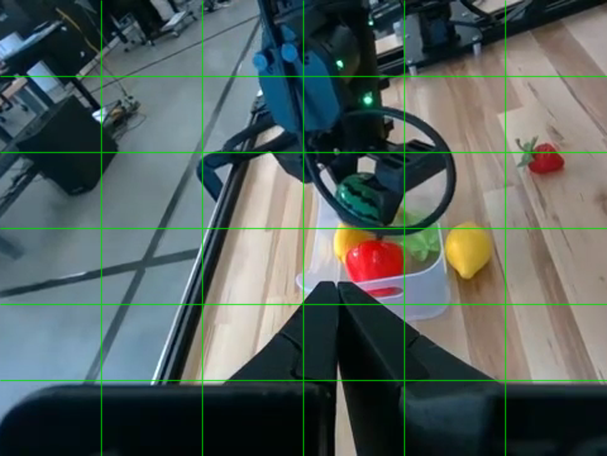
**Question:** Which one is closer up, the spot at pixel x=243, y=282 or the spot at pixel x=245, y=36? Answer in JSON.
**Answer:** {"estimate": "spot at pixel x=243, y=282"}

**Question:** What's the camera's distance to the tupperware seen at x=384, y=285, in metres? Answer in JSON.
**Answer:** {"estimate_m": 0.36}

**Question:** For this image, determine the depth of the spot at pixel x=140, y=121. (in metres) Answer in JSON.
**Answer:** {"estimate_m": 3.49}

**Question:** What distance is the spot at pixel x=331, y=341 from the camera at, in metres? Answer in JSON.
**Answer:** {"estimate_m": 0.07}

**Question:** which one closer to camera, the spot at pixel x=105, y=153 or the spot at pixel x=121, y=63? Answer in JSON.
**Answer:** {"estimate": "spot at pixel x=105, y=153"}

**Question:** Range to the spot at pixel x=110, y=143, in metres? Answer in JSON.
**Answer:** {"estimate_m": 3.15}

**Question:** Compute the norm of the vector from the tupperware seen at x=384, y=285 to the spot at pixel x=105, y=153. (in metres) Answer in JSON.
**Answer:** {"estimate_m": 3.20}

